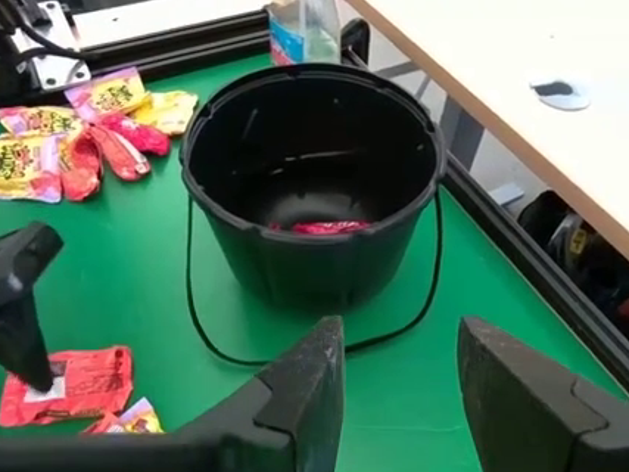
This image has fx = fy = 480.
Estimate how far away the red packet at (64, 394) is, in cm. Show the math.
Actual span ≈ 4.5 cm
Edge pixels: (59, 353), (68, 417)
Apparent span = √((68 - 59)² + (417 - 353)²) = 65 px
Depth = focal length · actual span / apparent span = 480 · 4.5 / 65 = 33.2 cm
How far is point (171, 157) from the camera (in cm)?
49.2
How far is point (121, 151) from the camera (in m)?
0.464
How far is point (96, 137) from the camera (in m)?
0.462
